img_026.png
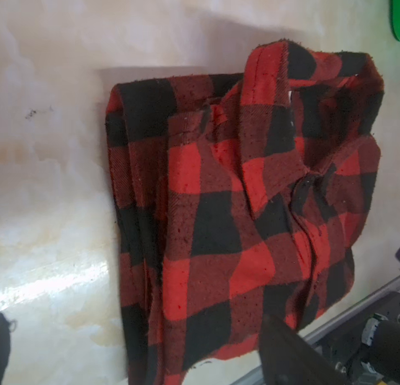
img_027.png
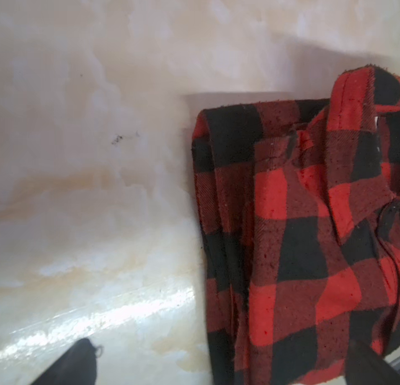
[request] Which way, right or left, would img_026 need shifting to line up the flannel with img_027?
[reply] right
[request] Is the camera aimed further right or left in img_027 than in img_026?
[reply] left
